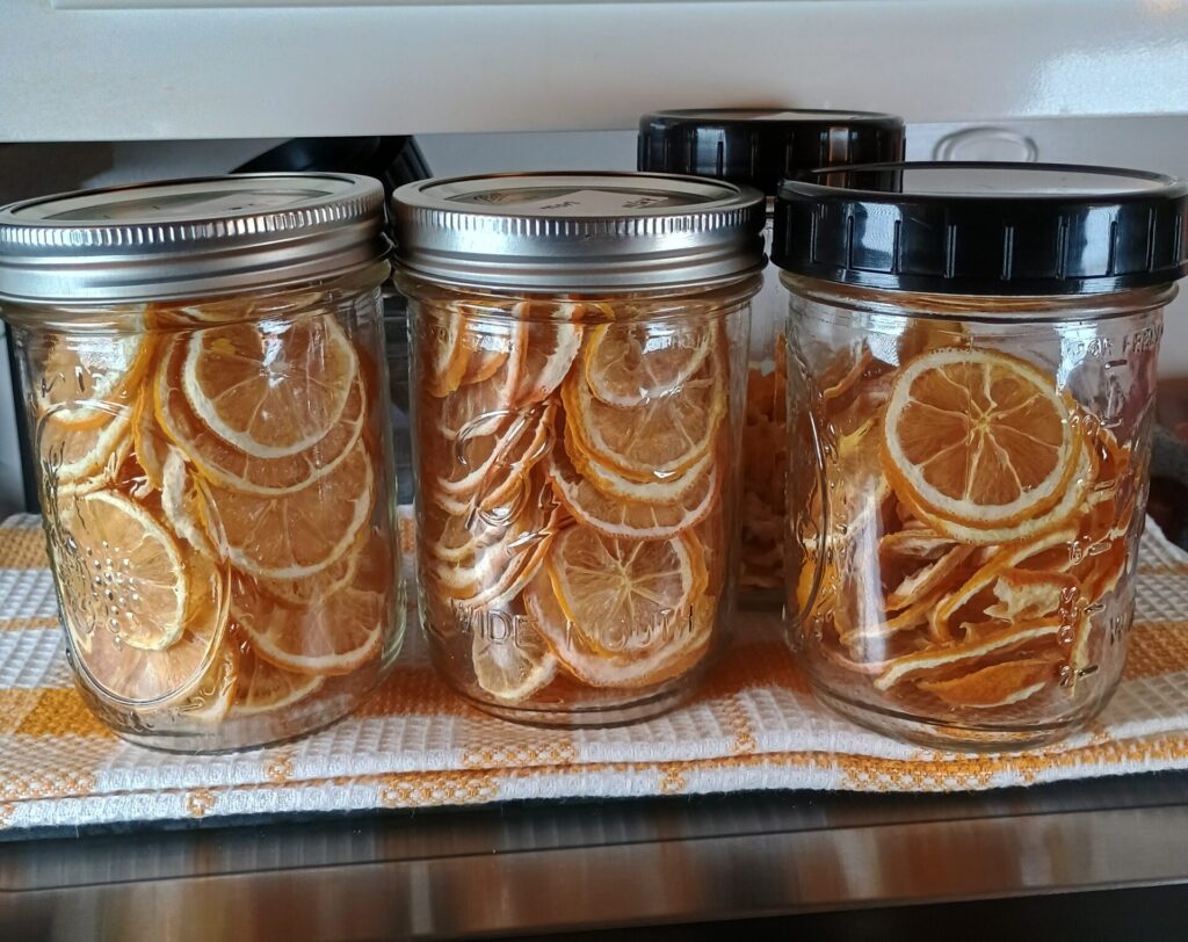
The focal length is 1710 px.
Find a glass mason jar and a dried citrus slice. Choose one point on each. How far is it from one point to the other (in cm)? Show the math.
Glass mason jar: at (579, 435), depth ~ 41.9 cm
Dried citrus slice: at (241, 461), depth ~ 41.4 cm
Gap across the image ~ 8.2 cm
Depth gap = 41.9 - 41.4 = 0.5 cm
Total distance = sqrt(gap across the image**2 + depth gap**2) = sqrt(8.2**2 + 0.5**2) = 8.2 cm
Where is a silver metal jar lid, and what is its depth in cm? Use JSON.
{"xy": [578, 230], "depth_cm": 40.5}
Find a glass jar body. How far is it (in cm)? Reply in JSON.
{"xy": [966, 504], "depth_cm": 41.1}
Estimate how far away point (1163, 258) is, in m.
0.398
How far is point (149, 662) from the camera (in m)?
0.430
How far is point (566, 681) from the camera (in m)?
0.442
